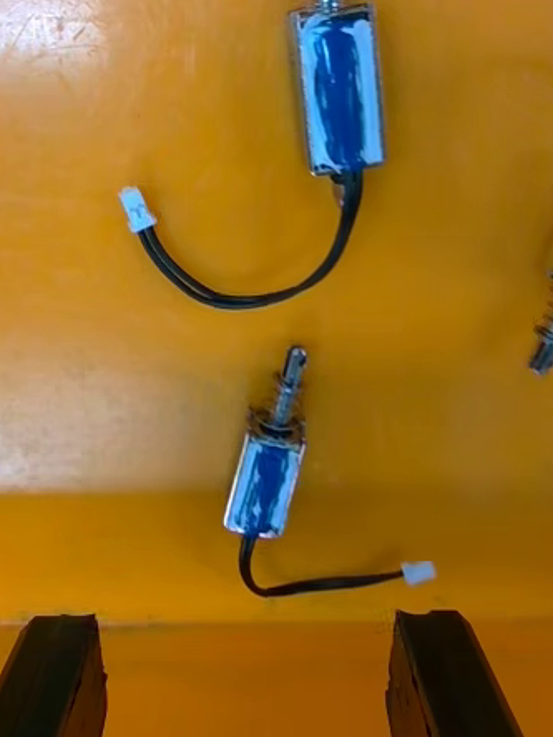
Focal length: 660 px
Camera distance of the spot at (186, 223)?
Depth: 14.4 centimetres.

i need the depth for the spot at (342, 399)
Roughly 17.0 centimetres from the viewpoint.

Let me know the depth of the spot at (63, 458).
Looks like 17.4 centimetres.

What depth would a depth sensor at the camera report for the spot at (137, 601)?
About 20.0 centimetres from the camera.

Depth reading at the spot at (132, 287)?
Depth: 15.1 centimetres.

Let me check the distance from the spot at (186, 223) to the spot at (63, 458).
Roughly 7.4 centimetres in a straight line.

